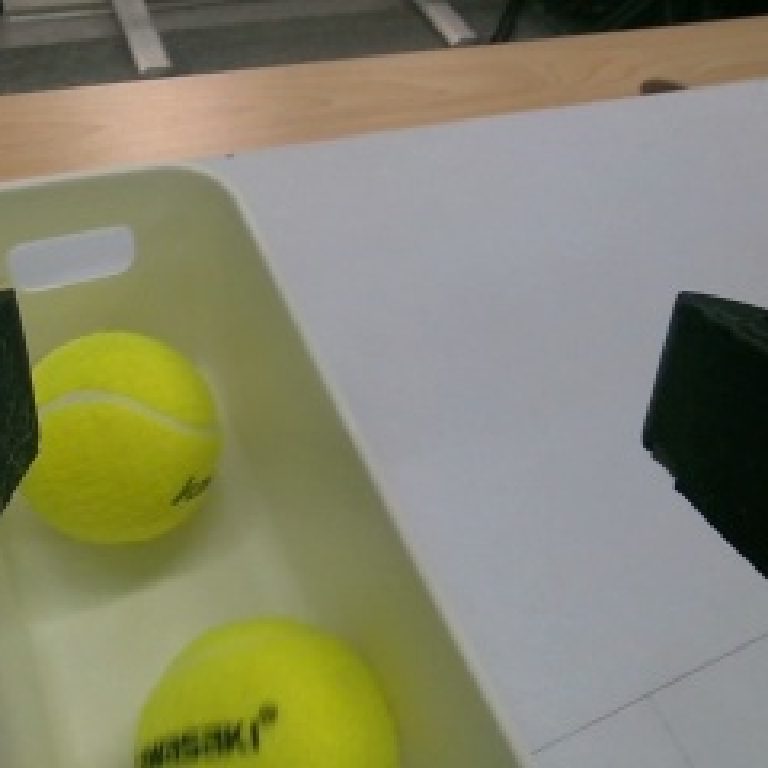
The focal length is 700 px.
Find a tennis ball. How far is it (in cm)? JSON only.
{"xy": [129, 440], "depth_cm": 20.5}
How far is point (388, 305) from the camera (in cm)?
32.2
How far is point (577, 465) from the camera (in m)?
0.286
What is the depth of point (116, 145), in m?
0.391
